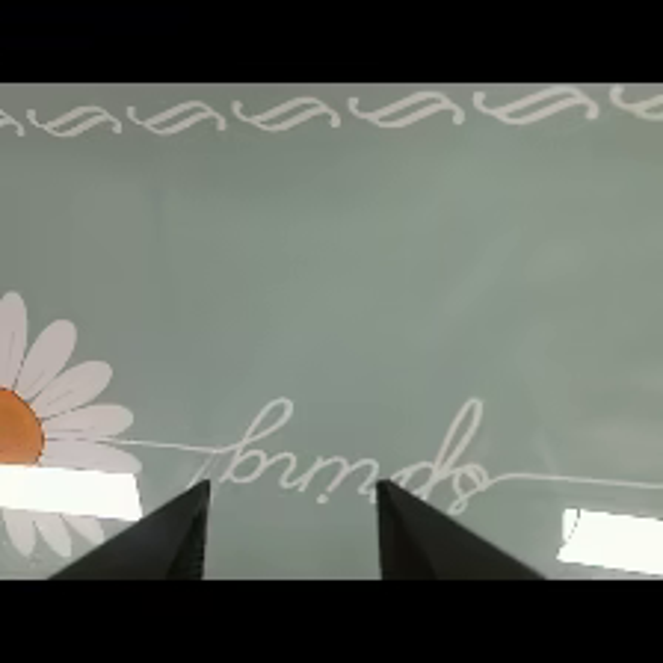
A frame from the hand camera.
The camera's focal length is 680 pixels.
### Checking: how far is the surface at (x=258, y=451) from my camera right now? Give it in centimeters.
25.8 centimeters or so.

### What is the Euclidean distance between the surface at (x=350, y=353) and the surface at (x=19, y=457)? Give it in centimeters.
That's roughly 15.2 centimeters.

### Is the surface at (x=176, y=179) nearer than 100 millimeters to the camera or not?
No

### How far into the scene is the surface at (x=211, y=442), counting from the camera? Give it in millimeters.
I'd estimate 263 millimeters.

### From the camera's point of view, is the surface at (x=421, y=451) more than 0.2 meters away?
Yes

